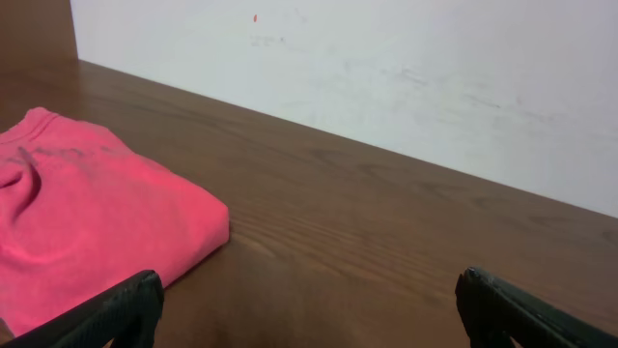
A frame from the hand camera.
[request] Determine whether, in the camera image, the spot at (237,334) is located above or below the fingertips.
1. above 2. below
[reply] 2
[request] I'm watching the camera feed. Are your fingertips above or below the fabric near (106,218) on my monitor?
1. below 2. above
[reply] 1
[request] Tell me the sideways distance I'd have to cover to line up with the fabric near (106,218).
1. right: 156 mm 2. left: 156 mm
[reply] 2
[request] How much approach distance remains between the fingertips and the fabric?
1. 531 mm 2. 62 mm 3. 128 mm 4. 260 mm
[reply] 3
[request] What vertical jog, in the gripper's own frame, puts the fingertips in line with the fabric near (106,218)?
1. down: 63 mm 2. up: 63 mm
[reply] 1
